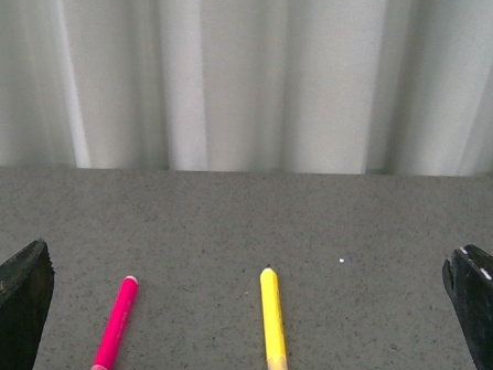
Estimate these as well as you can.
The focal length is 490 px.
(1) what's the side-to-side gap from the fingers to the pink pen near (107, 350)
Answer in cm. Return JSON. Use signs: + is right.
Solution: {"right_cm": -8.6}
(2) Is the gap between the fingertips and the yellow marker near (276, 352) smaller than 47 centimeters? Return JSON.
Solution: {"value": true}
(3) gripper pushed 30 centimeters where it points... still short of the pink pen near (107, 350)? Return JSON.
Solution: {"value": false}
